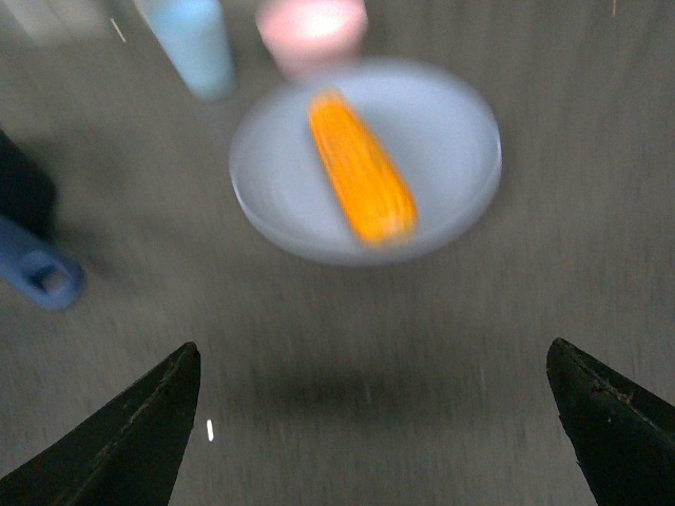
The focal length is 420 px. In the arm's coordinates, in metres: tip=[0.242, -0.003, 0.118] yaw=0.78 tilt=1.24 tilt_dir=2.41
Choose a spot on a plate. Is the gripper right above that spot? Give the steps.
Plate: at (435, 125)
Where the gripper would land: (393, 500)
Offset right in the picture ≈ 0.061 m
Offset up in the picture ≈ 0.301 m
Picture right, in the arm's axes = (cos(yaw), sin(yaw)) = (cos(0.78), sin(0.78)) = (0.711, 0.703)
Picture up, in the arm's axes = (-sin(yaw), cos(yaw)) = (-0.703, 0.711)
Move = offset right × picture right + offset up × picture up = 0.061 × (0.711, 0.703) + 0.301 × (-0.703, 0.711) = (-0.168, 0.257) m
Target = tip + move = (0.242, -0.003) + (-0.168, 0.257) = (0.074, 0.254) m
Distance to move = √((-0.168)² + 0.257²) = 0.307 m
Lined up (within 0.02 m)? 0.307 ≥ 0.02, so no
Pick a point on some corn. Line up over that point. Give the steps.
Corn: at (373, 195)
Where the gripper would land: (393, 500)
Offset right in the picture ≈ 0.001 m
Offset up in the picture ≈ 0.186 m
Picture right, in the arm's axes = (cos(yaw), sin(yaw)) = (cos(0.78), sin(0.78)) = (0.711, 0.703)
Picture up, in the arm's axes = (-sin(yaw), cos(yaw)) = (-0.703, 0.711)
Move = offset right × picture right + offset up × picture up = 0.001 × (0.711, 0.703) + 0.186 × (-0.703, 0.711) = (-0.130, 0.133) m
Target = tip + move = (0.242, -0.003) + (-0.130, 0.133) = (0.112, 0.130) m
Distance to move = √((-0.130)² + 0.133²) = 0.186 m
Lined up before moving (within 0.02 m)? 0.186 ≥ 0.02, so no
